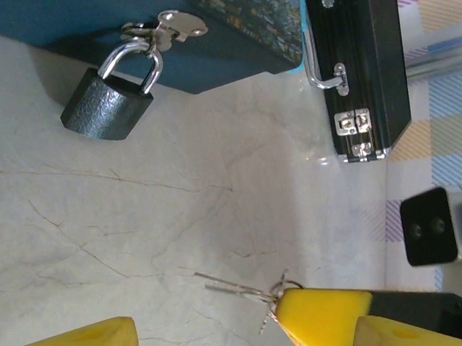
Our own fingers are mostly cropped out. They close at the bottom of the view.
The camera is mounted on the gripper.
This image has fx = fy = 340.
[request] Would the tool's pointing direction hit within 30 millimeters of the silver hasp near [175, 26]? Reply YES or NO.
[reply] NO
[request] What is the lateral distance, with direction, from the gripper tips to the padlock near [107, 102]?
[reply] Roughly 58 millimeters left.
[request] How far forward is the padlock near [107, 102], measured from the fingertips along where the gripper points?
[reply] About 82 millimeters, forward only.
[request] What is the depth gap between the gripper fingertips and the silver hasp near [175, 26], along the approach direction only?
[reply] It's 79 millimeters.
[request] In the camera on the hand, the padlock near [107, 102] is how much up or down from the gripper center line?
[reply] I'd say 48 millimeters up.
